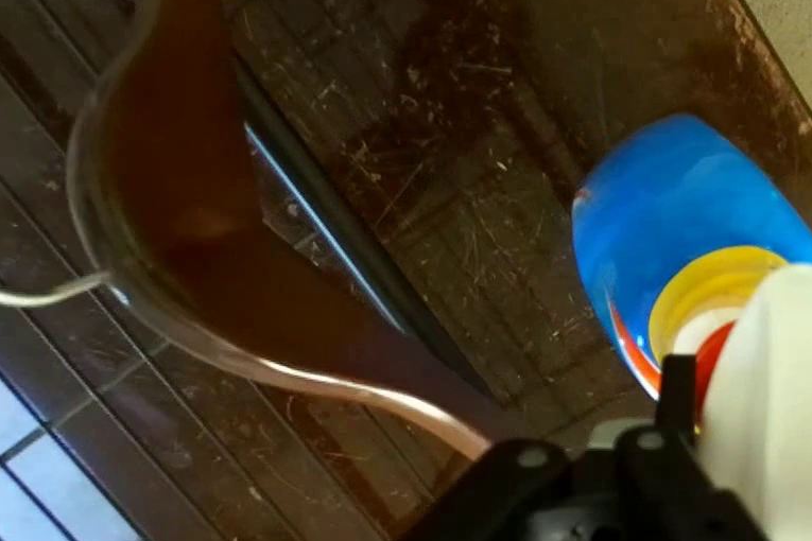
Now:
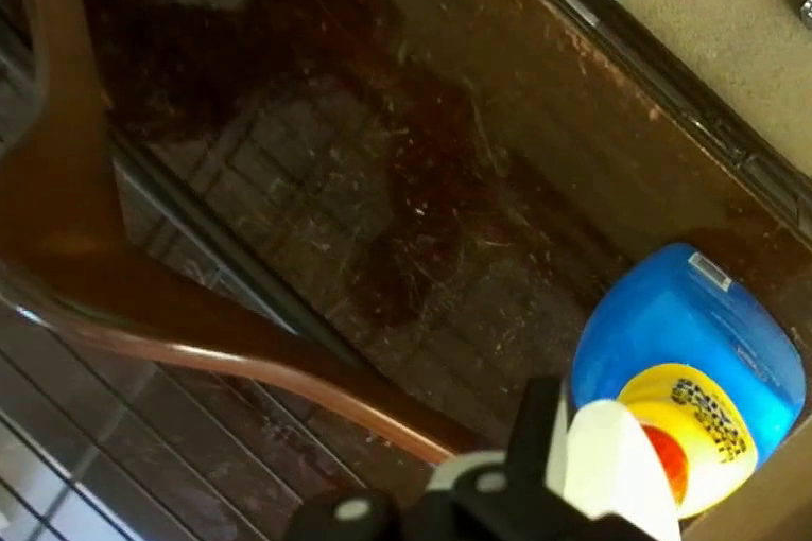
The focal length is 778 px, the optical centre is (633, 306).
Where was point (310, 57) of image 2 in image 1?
out of view
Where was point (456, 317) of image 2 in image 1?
[515, 292]
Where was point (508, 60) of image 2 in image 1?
[655, 23]
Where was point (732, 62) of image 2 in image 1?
[762, 16]
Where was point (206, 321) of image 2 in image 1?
[356, 347]
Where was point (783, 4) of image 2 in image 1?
out of view
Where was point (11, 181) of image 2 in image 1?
[134, 123]
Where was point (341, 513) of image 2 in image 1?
on the gripper
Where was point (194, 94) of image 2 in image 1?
out of view
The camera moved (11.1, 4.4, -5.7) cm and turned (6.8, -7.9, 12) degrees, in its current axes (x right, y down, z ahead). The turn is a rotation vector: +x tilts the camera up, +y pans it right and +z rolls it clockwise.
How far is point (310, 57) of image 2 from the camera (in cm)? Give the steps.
Same point in image 1: out of view, so can't triangulate
Depth by eye ≈ 47.3 cm
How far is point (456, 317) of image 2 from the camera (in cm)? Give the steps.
Same point in image 1: (515, 292)
Lens distortion: small
Without the rotation = (515, 292) rotated by (-6.8, 7.9, -12) degrees = (631, 397)
Shift in x = 631 − 456 = 175 px
Pixels from centre = 631 − 633 = -2 px
Depth = (focal length × move right − pixels from centre × move ahead) / shift = (778 × 11.1 − (-2) × (-5.7)) / 175 = (8635.8 − 11.4) / 175 = 8624.4 / 175 = 49.3 cm
